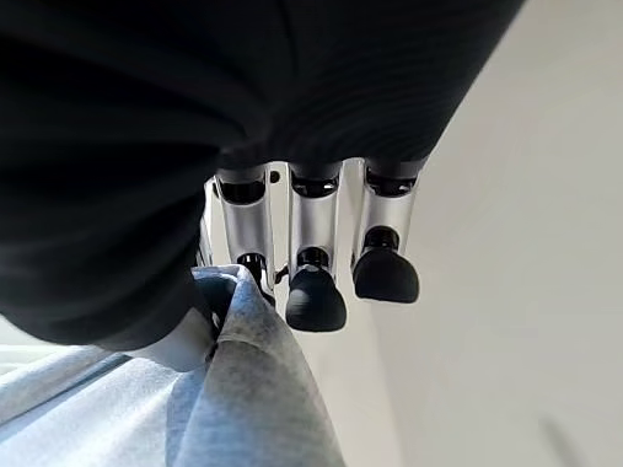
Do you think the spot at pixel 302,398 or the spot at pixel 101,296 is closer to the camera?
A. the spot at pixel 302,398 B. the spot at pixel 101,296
B

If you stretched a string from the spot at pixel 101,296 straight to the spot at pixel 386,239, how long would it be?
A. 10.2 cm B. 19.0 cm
A

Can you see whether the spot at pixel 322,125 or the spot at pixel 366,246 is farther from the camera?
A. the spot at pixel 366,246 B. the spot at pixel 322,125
A

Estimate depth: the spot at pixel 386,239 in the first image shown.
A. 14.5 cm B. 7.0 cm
A

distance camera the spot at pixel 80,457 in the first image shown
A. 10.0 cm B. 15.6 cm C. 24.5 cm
A

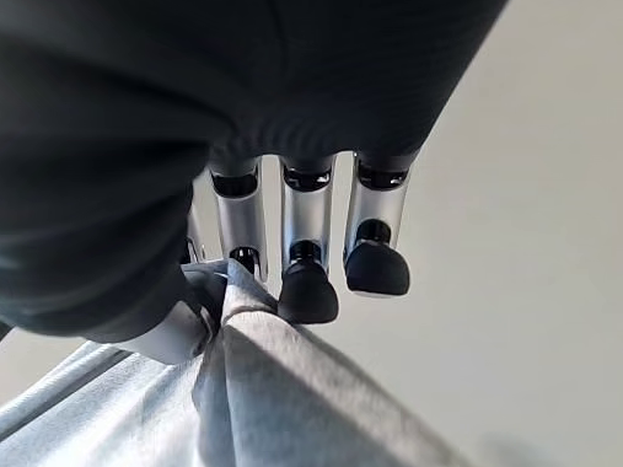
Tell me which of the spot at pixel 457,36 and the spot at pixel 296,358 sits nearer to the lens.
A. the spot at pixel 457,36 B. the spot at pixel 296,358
A

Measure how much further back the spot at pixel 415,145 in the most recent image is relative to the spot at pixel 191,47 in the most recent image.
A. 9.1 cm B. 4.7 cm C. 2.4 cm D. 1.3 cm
B

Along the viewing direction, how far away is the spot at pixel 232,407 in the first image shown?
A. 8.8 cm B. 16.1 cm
A

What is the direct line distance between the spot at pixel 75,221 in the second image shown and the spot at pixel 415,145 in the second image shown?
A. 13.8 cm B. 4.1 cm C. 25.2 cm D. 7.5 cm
D

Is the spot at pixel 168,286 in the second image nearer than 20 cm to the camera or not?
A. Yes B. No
A

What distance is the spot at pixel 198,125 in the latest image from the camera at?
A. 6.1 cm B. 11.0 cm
A

